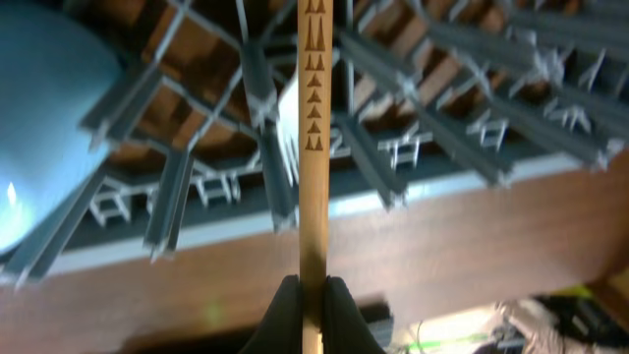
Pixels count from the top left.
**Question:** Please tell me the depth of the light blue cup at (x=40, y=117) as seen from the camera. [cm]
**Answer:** approx. 10.5 centimetres

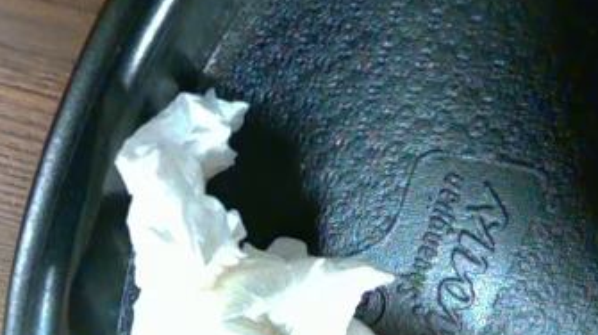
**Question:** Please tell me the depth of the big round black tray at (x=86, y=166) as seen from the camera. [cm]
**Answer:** approx. 8.6 centimetres

